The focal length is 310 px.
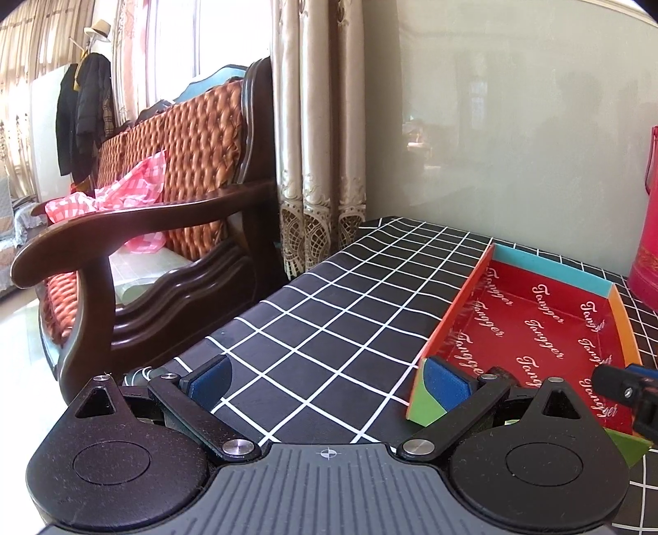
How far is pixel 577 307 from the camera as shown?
26.6 centimetres

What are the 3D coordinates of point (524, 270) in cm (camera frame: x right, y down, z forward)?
(22.6, -1.5, 30.2)

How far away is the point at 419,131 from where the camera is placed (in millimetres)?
539

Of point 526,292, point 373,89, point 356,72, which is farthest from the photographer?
point 373,89

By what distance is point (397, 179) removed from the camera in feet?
1.99

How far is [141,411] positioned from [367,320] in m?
0.24

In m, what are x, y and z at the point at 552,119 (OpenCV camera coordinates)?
(0.395, -0.290, 0.372)

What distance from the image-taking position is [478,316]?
287 millimetres

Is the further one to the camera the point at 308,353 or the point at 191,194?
the point at 191,194

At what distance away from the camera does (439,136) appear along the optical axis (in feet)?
1.71

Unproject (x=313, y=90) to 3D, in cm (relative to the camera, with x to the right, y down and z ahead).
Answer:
(-2.6, -34.7, 47.3)

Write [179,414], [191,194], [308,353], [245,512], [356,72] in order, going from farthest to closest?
[191,194] → [356,72] → [308,353] → [179,414] → [245,512]

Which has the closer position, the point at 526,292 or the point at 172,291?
the point at 526,292

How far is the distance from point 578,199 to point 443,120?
0.30 meters

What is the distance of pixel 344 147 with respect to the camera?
0.55 m

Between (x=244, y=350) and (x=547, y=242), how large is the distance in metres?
0.54

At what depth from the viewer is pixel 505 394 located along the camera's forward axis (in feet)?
0.26

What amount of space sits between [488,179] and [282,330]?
469 mm

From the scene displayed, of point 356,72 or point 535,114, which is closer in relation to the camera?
point 535,114

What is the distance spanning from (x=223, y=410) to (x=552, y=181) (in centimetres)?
59.2

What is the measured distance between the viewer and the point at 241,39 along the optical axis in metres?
0.78

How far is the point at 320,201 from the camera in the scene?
564 mm

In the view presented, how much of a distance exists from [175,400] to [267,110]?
0.69 m
